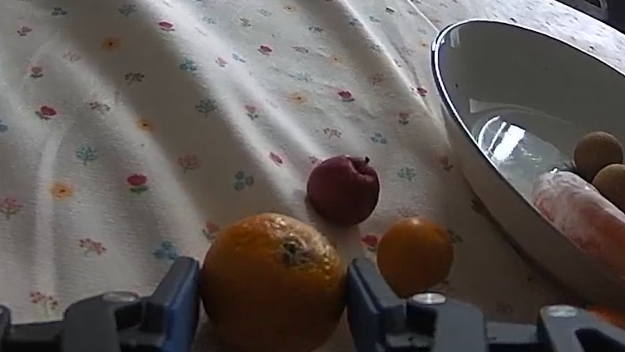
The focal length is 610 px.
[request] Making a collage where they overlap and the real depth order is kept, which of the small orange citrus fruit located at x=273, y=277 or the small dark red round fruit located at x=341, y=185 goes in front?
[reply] the small orange citrus fruit
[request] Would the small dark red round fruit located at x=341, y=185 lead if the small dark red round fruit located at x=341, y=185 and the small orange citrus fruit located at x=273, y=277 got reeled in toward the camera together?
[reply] no
